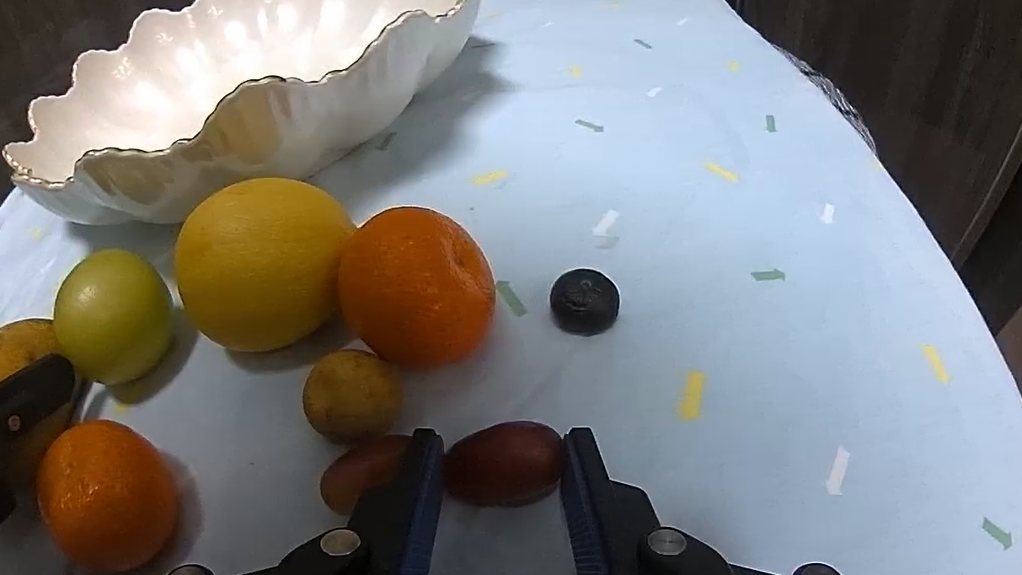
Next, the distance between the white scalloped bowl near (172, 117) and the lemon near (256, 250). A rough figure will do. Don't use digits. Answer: Twenty-four centimetres
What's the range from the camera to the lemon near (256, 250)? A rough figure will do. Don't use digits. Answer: Thirteen centimetres
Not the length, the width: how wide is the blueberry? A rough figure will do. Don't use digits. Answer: Two centimetres
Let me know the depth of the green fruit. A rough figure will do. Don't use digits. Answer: Thirteen centimetres
